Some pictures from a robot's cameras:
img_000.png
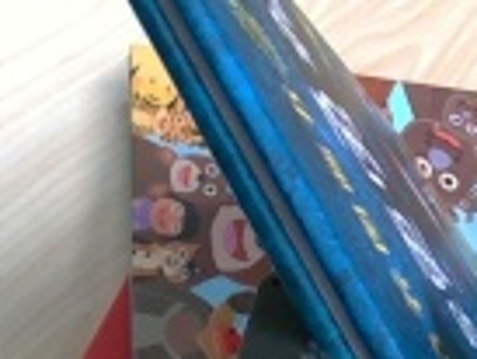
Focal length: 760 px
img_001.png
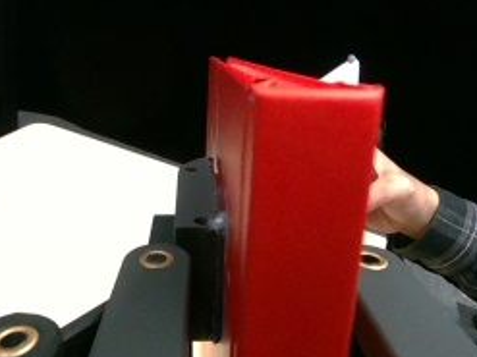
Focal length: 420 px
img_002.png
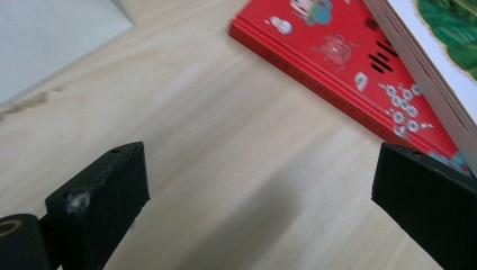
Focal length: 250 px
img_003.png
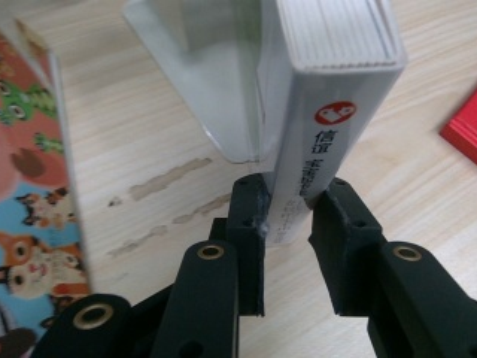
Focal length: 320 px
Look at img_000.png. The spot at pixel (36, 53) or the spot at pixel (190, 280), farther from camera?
The spot at pixel (36, 53), by depth.
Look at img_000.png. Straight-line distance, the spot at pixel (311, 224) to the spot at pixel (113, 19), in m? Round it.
Straight line: 0.34 meters.
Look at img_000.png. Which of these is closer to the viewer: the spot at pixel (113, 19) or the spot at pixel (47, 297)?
Should be the spot at pixel (47, 297).
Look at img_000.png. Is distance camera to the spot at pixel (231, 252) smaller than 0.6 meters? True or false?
true
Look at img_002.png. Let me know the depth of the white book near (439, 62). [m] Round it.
0.14 meters or so.
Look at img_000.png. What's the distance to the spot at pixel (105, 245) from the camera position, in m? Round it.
Its depth is about 0.35 meters.
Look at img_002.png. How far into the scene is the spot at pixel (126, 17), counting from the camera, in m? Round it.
Roughly 0.14 meters.
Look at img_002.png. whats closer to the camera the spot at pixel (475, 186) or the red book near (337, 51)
The spot at pixel (475, 186).
